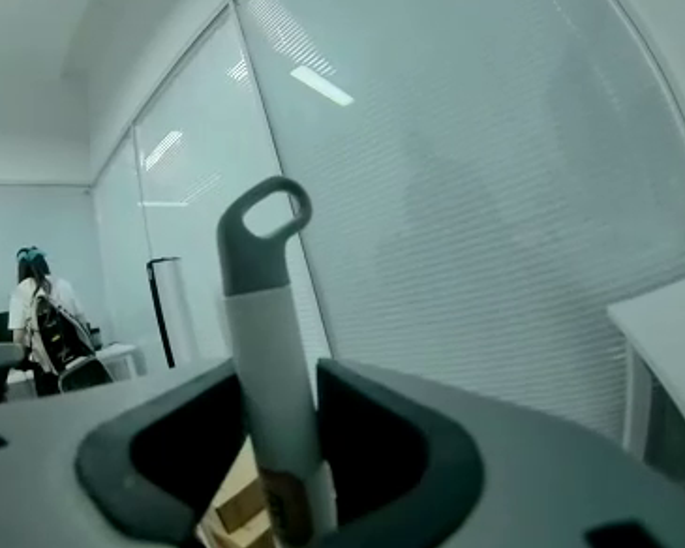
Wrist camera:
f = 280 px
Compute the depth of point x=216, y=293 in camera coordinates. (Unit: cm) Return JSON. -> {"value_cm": 124.9}
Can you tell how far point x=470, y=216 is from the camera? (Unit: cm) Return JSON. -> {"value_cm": 71.0}
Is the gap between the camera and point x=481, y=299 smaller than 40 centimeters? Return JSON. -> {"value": false}
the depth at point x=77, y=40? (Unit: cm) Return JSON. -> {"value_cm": 130.8}
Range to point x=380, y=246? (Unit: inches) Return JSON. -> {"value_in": 33.2}
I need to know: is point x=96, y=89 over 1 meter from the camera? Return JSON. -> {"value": true}
